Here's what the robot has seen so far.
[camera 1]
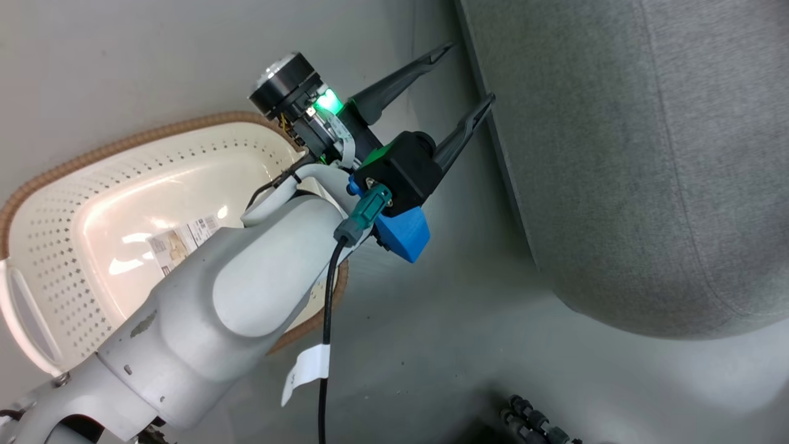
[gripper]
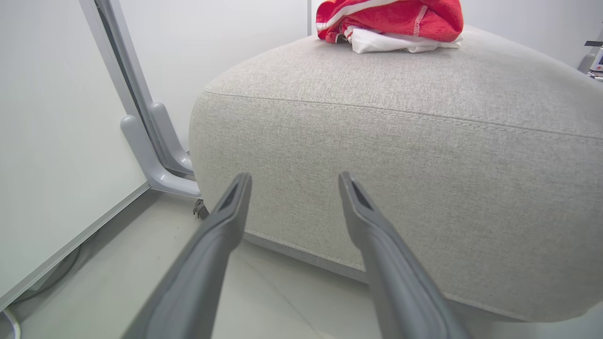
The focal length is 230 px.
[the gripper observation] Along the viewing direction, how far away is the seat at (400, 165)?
0.218 m.

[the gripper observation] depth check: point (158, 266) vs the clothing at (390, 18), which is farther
Point (158, 266).

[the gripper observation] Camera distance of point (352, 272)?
0.341 m.

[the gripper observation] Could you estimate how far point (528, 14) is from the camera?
0.832 m.

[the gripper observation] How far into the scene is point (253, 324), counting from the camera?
0.363 m.

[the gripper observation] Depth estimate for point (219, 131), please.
0.293 m.

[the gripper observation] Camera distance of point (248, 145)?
0.278 m.

